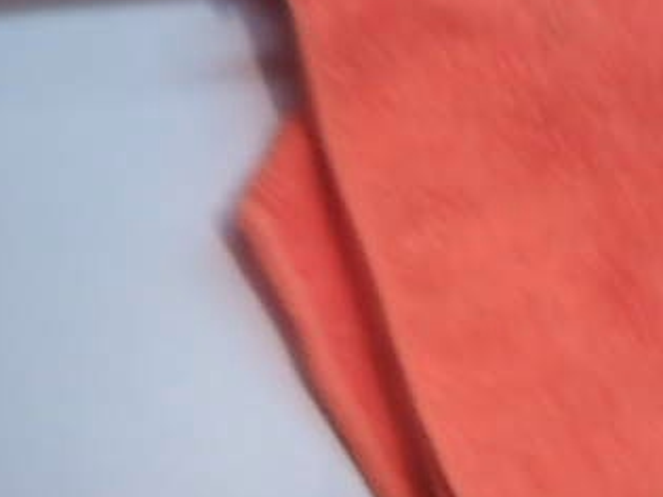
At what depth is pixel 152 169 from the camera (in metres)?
0.207

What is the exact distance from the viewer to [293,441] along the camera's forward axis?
0.203m

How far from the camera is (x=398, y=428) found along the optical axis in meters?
0.204

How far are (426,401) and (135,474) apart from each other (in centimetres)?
6.0

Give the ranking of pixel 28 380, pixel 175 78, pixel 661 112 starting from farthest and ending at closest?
pixel 661 112, pixel 175 78, pixel 28 380

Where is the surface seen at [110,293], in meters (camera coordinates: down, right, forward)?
(0.009, -0.043, 0.199)

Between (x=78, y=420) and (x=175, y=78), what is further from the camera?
(x=175, y=78)

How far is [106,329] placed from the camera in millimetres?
197

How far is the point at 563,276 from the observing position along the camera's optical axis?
220mm

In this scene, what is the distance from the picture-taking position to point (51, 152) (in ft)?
0.661

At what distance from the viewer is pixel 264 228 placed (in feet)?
0.665

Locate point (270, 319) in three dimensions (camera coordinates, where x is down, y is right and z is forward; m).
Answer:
(0.015, -0.013, 0.207)

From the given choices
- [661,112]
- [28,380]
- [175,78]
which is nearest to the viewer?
[28,380]

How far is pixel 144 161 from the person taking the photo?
20.7 centimetres

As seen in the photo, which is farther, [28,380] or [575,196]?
[575,196]

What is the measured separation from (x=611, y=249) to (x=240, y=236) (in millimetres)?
88

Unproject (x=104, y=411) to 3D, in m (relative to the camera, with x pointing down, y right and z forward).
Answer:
(0.032, -0.044, 0.194)

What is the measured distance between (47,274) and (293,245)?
0.047 meters

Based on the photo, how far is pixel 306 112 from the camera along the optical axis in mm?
213

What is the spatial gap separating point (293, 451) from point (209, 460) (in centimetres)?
1.7

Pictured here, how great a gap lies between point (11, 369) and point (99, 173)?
0.138 ft

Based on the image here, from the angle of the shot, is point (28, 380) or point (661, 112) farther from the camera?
point (661, 112)
